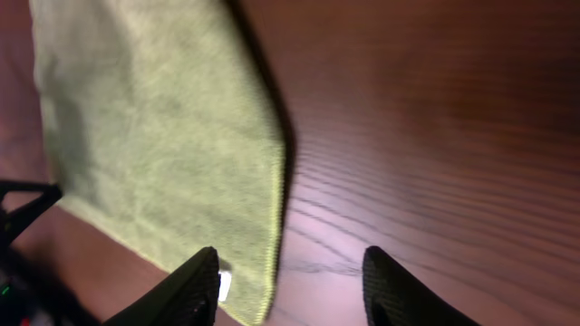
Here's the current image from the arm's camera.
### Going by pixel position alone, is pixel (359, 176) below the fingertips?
No.

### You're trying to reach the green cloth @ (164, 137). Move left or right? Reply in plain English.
Relative to the end effector, the green cloth @ (164, 137) falls on the left.

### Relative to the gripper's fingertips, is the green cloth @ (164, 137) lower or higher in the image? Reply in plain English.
In the image, the green cloth @ (164, 137) appears higher than the gripper's fingertips.

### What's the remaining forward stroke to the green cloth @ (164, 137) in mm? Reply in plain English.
Counting only the direction the gripper points, the green cloth @ (164, 137) is ahead of the jaw tips by 143 millimetres.

